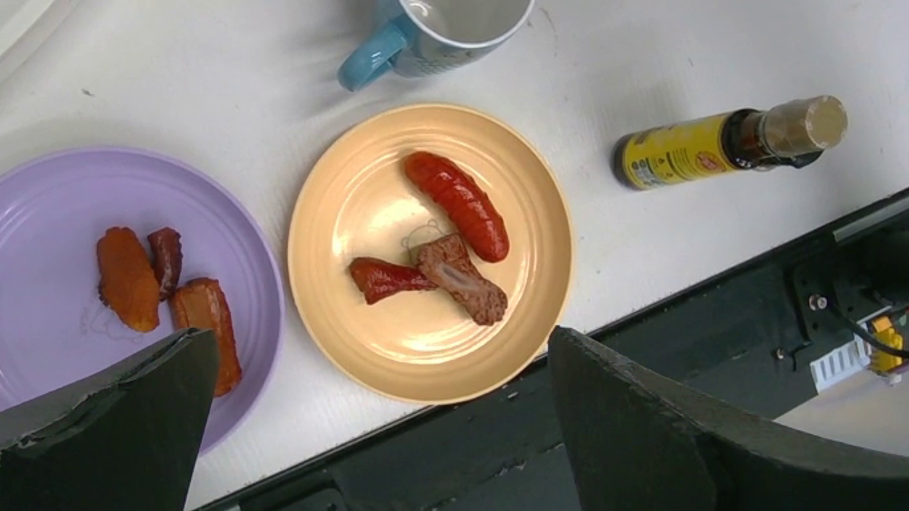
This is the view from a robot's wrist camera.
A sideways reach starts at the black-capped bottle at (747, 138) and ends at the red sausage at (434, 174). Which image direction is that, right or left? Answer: left
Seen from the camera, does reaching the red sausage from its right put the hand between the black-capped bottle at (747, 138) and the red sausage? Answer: yes
